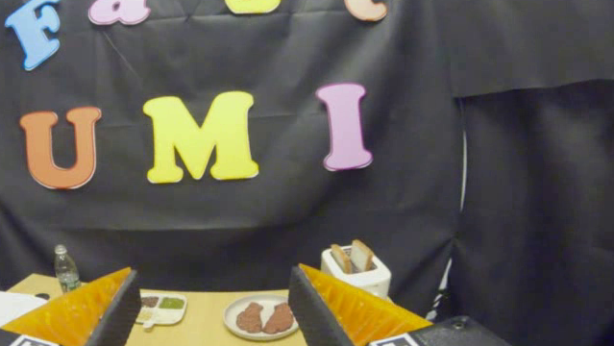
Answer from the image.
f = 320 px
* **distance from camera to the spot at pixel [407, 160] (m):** 1.08
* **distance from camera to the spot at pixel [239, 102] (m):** 0.97
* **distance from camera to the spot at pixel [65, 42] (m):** 0.74
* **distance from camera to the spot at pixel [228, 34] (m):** 0.94
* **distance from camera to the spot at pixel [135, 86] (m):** 0.86
